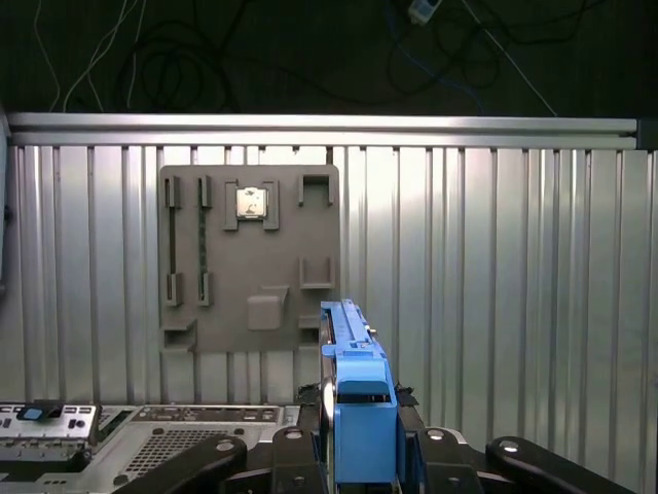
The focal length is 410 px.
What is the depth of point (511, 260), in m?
0.49
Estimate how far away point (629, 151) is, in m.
0.50
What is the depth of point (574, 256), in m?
0.50
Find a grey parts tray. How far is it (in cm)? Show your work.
Location: (250, 242)
Edge pixels: (249, 166), (249, 350)
Size in pixels = 350 - 166 = 184 px
True size ≈ 21.3 cm
Distance = focal length · true size / size in pixels = 410 · 21.3 / 184 = 47.5 cm
